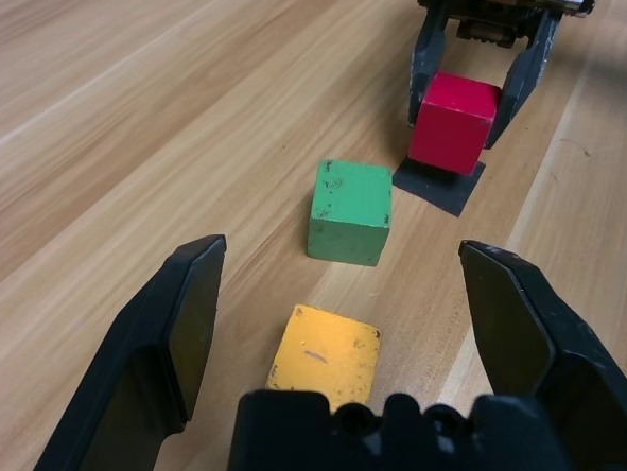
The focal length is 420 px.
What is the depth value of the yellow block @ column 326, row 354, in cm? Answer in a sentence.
From the lens, the yellow block @ column 326, row 354 is about 16.3 cm away.

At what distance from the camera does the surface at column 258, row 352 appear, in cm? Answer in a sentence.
The image puts the surface at column 258, row 352 at a depth of 20.0 cm.

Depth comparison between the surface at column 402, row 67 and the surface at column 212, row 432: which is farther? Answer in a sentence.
In this photo, of the surface at column 402, row 67 and the surface at column 212, row 432, the more distant one is the surface at column 402, row 67.

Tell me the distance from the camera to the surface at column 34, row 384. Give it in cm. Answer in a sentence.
The distance between the camera and the surface at column 34, row 384 comes out to 18.8 cm.

